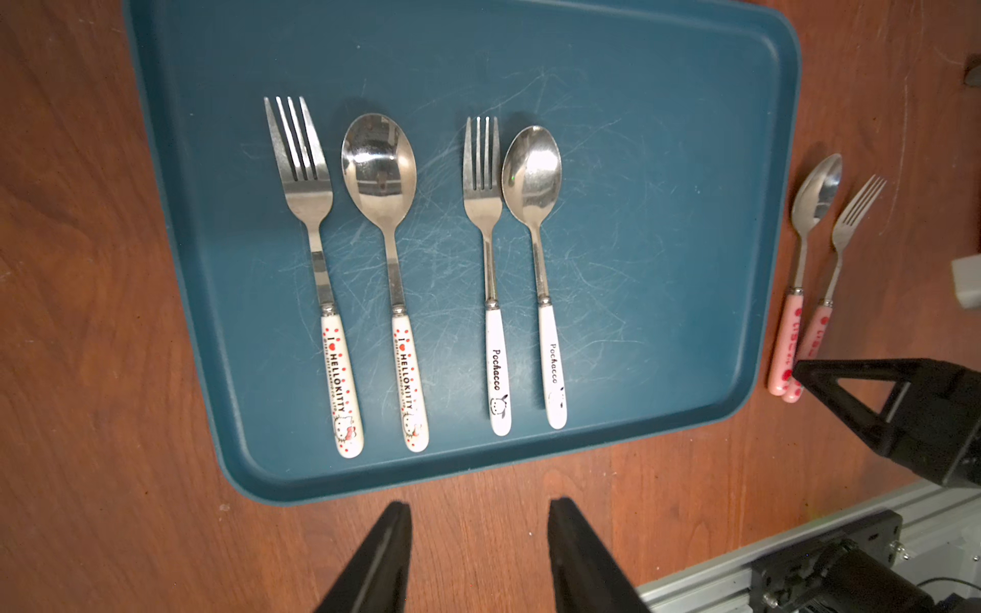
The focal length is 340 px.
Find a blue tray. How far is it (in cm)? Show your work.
Position in the image: (659, 88)
Edge pixels: (172, 252), (774, 252)
Size in the image = 774 - 172 = 602 px
True size: about 38.4 cm
Distance = focal length * true size / size in the image = 340 * 38.4 / 602 = 21.7 cm
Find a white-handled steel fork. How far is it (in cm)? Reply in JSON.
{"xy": [308, 190], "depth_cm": 17.7}
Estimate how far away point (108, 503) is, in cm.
18.9
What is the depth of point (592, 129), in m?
0.212
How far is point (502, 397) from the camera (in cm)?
22.0
